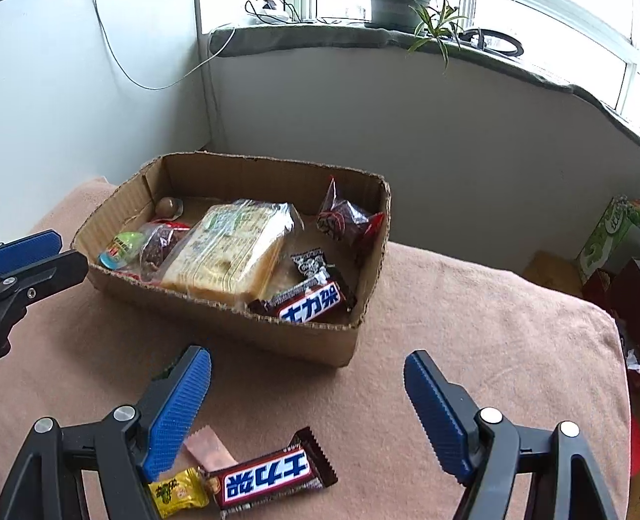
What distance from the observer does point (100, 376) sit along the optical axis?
7.36 inches

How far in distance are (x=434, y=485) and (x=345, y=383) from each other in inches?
3.93

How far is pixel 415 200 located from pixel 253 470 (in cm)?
71.2

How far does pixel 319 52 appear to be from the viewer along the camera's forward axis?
0.548 meters

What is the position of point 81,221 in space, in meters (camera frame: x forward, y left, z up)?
(0.327, 0.329, 0.059)

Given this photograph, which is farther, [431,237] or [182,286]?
[431,237]

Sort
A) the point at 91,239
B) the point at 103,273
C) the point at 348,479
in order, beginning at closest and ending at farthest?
1. the point at 348,479
2. the point at 103,273
3. the point at 91,239

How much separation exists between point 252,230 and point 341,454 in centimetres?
17.8

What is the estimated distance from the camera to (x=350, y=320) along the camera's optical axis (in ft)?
0.752

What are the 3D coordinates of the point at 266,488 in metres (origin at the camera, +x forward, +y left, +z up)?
(0.133, 0.028, -0.127)

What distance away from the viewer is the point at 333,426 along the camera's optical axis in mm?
181

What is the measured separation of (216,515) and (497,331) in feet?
0.860

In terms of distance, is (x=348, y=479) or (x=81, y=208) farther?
(x=81, y=208)

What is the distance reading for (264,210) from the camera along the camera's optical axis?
0.258 m

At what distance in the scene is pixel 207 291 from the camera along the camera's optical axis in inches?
8.05

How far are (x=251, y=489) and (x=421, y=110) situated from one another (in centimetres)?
68.5

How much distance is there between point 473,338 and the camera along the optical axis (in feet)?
0.755

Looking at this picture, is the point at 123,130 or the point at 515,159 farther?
the point at 515,159

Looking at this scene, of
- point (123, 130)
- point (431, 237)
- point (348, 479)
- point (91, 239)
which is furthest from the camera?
point (431, 237)

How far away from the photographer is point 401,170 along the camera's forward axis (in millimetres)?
693

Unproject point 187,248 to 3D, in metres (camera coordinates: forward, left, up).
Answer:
(0.234, 0.108, 0.010)

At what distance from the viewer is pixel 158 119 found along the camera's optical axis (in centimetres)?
56.6

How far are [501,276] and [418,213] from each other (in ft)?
1.642
